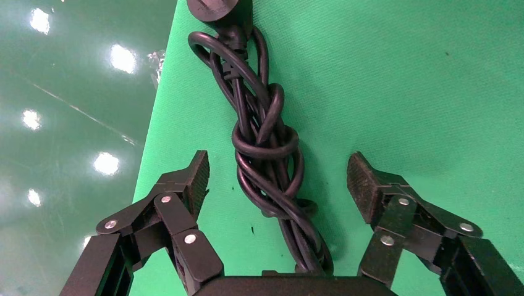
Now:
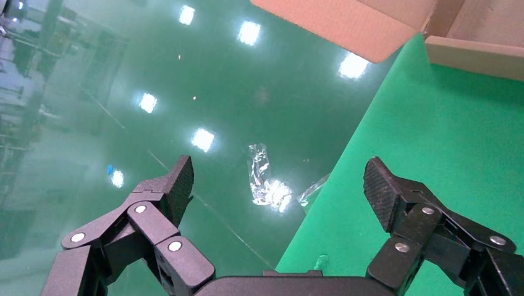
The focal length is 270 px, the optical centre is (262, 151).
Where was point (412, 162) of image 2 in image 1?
[272, 32]
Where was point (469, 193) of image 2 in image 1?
[354, 74]
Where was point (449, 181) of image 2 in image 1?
[326, 57]
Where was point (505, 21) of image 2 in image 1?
out of view
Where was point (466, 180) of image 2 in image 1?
[350, 51]
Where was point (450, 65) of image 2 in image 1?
out of view
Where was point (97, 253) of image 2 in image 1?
on the gripper
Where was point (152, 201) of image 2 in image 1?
on the gripper
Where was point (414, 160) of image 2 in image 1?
[274, 27]
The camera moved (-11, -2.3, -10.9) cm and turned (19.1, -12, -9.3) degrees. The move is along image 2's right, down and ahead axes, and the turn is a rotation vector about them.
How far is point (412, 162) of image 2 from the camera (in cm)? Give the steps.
In image 1: (272, 32)
Lens distortion: small
With the camera's turn undone = (272, 32) rotated by (-19.1, 12, 9.3) degrees = (338, 134)
Parallax in x = 338 - 412 = -74 px
Pixels from centre = 338 - 262 = 76 px
Depth = (focal length · move right - pixels from centre · move ahead) / parallax = (270 · (-11) - 76 · (-10.9)) / (-74) = (-2970 - (-828.4)) / (-74) = -2141.6 / (-74) = 28.9 cm
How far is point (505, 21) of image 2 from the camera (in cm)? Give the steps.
In image 1: out of view, so can't triangulate
Estimated depth ≈ 25.3 cm
